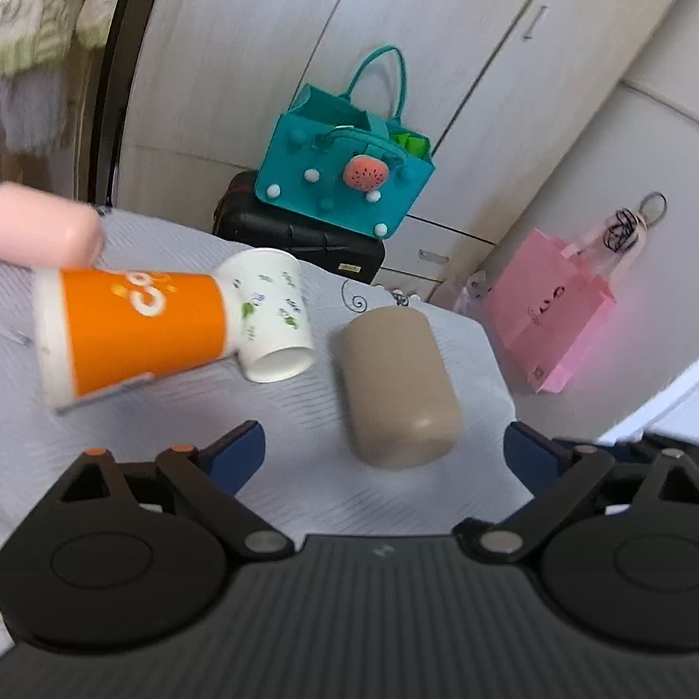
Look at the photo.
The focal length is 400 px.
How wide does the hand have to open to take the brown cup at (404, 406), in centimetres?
I'd put it at 7.5cm.

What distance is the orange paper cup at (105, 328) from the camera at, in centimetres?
Roughly 18.3cm from the viewpoint.

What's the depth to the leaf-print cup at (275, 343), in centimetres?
It's 26.1cm away.

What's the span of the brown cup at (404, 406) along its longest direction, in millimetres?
About 121mm, I think.

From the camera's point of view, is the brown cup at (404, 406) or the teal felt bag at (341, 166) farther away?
The teal felt bag is farther.

